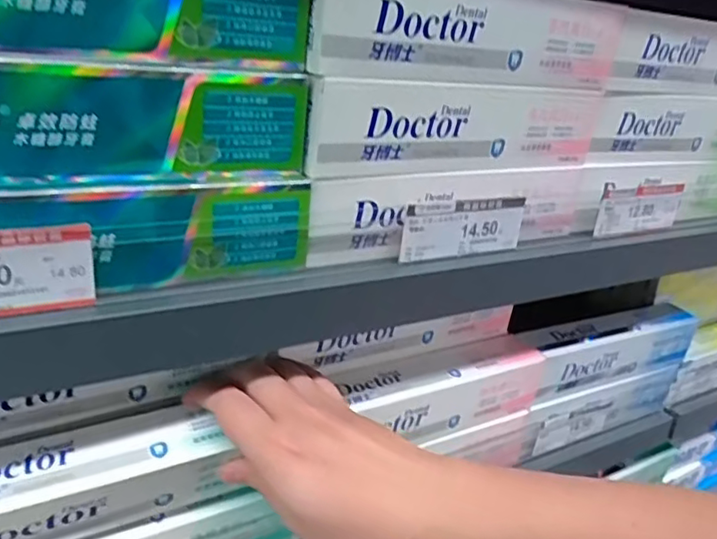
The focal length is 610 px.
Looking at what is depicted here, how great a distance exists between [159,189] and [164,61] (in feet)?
0.20

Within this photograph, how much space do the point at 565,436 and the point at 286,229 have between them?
15.06 inches

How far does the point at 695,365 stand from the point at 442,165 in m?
0.46

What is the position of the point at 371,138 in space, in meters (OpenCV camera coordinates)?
(0.007, -0.076, 0.353)

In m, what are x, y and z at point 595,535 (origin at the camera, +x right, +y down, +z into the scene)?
(0.126, 0.141, 0.322)

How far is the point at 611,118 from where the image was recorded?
468mm

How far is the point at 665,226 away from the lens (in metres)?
0.52

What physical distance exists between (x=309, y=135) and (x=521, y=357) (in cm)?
28.6

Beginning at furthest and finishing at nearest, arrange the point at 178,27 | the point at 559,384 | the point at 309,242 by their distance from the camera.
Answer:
the point at 559,384, the point at 309,242, the point at 178,27

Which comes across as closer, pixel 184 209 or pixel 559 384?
pixel 184 209

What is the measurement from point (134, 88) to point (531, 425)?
0.44 meters

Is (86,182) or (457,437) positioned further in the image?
(457,437)

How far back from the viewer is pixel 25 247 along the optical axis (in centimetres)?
27.7

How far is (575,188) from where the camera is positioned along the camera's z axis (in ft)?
1.52

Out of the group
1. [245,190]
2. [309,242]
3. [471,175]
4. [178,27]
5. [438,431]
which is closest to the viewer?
[178,27]

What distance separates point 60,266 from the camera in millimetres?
289

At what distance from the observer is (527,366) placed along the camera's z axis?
0.52 metres

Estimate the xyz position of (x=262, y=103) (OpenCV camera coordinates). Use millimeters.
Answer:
(-50, -87, 318)

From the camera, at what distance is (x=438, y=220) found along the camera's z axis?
0.40 meters

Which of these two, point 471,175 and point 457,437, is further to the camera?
point 457,437

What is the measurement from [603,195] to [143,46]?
13.90 inches

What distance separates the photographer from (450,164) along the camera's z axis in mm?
393

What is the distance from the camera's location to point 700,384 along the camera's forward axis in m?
0.69
